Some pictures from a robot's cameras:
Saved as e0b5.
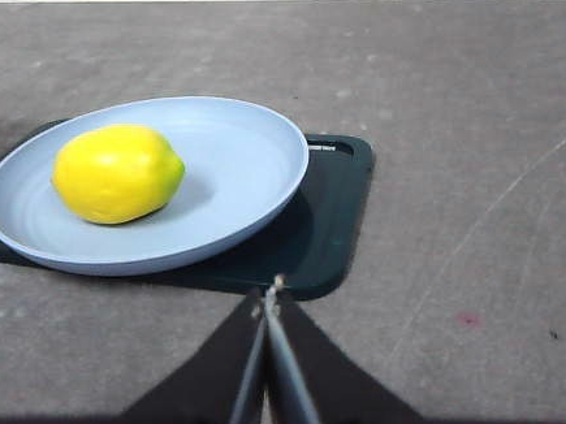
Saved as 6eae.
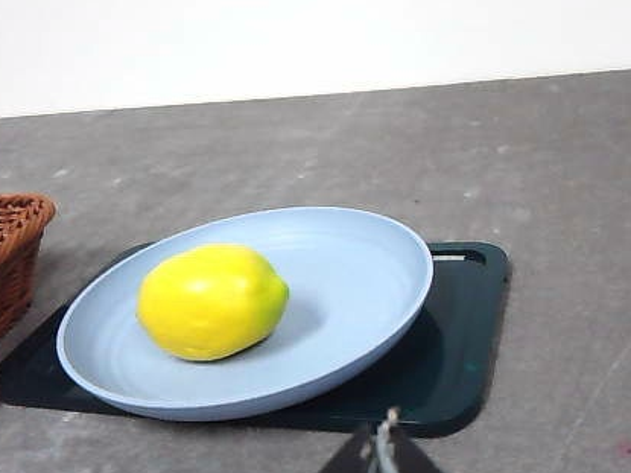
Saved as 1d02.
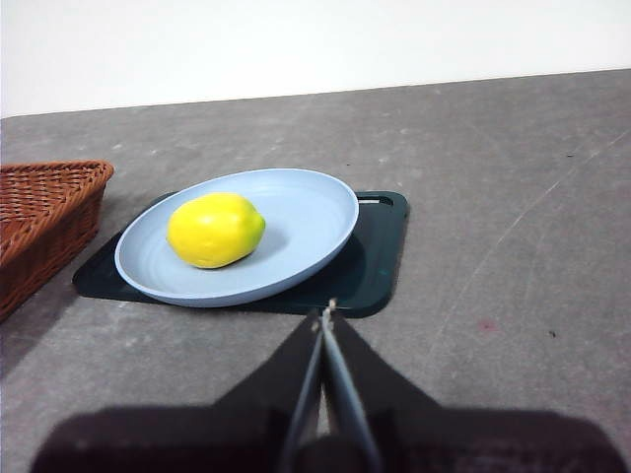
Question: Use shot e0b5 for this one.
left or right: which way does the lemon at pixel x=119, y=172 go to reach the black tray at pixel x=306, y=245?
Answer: right

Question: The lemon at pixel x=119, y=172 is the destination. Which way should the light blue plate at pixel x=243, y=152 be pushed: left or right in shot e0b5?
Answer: left

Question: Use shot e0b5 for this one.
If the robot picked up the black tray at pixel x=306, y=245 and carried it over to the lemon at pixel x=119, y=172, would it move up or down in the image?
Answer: up

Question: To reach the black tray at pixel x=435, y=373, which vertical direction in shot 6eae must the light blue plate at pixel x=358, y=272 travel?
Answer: down

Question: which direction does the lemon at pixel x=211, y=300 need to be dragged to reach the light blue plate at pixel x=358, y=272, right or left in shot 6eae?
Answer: right

